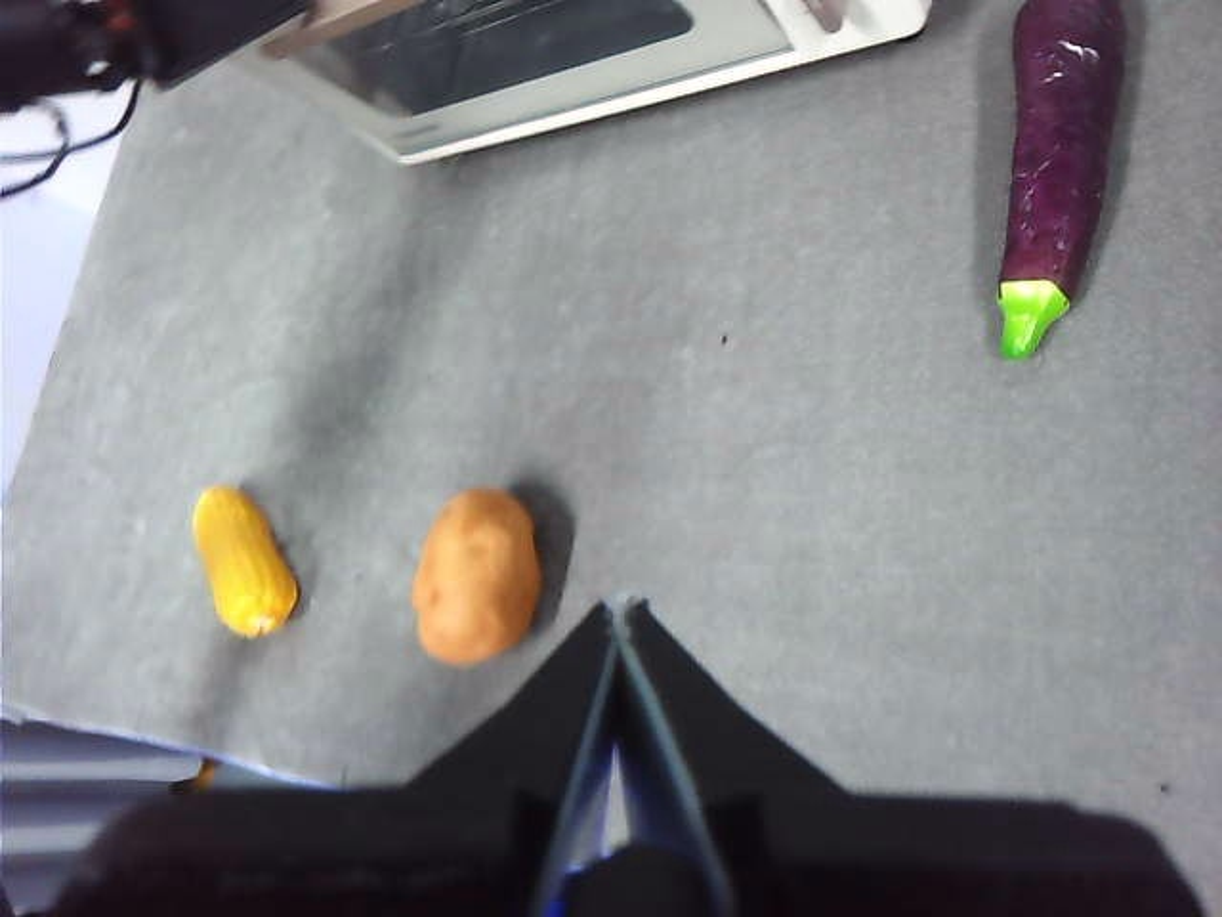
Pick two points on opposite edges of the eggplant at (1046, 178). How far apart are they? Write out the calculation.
Actual size ≈ 3.7 cm
Edge pixels: (1012, 176), (1105, 182)
Size in pixels = √((1105 - 1012)² + (182 - 176)²) = 93 px
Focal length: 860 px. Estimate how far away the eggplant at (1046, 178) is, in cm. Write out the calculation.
Distance from the camera = focal length · actual size / size in pixels = 860 · 3.7 / 93 = 34.2 cm
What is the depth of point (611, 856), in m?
0.100
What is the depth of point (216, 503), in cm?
59.3
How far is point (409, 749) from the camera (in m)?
0.483
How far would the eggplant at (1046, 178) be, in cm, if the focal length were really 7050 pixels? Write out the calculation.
Distance from the camera = focal length · actual size / size in pixels = 7050 · 3.7 / 93 = 280.5 cm
